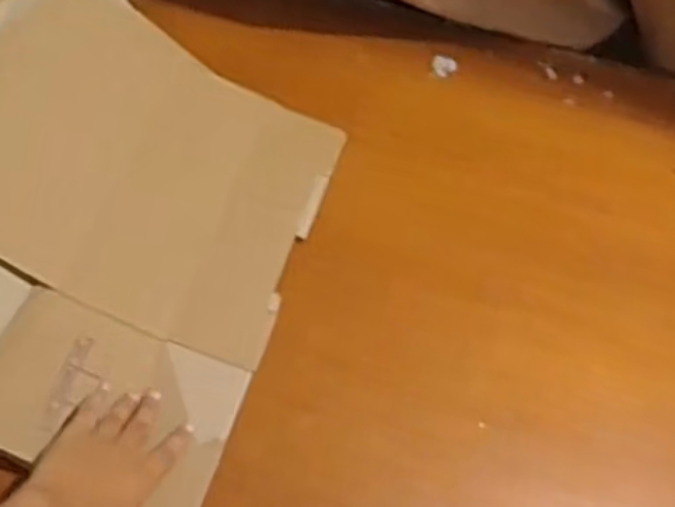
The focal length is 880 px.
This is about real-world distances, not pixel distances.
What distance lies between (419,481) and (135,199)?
0.33 metres

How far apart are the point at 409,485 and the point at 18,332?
0.33m

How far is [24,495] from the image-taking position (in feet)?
1.79

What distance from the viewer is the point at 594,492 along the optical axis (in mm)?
697

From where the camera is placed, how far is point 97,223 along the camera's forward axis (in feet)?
2.42

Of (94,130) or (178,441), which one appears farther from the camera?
(94,130)

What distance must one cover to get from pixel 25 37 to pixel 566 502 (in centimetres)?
57.7

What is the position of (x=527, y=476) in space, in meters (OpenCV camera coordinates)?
(0.139, 0.167, 0.697)

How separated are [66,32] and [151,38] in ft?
0.26

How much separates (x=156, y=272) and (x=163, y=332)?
2.17 inches

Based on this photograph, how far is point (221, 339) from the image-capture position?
0.73 m

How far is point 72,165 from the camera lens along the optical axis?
73.3 centimetres

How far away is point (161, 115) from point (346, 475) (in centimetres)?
34.7

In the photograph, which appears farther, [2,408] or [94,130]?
[94,130]

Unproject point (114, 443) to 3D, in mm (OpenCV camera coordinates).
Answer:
(-164, 137, 633)

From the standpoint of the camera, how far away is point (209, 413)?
69.7cm

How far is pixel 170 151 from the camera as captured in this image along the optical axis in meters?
0.77

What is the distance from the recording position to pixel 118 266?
732 mm

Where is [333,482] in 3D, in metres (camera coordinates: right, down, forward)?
(-0.006, 0.171, 0.677)

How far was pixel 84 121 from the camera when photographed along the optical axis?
744mm
